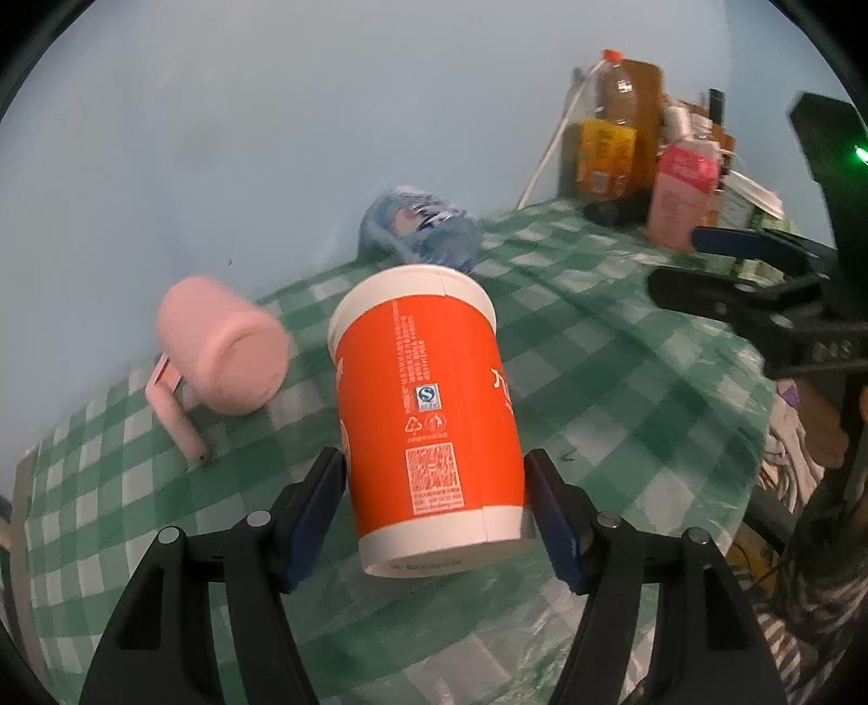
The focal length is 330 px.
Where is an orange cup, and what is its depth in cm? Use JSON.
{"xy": [428, 417], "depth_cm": 9.9}
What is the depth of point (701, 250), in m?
0.16
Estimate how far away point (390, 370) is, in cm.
11.1
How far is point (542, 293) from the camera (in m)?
0.28
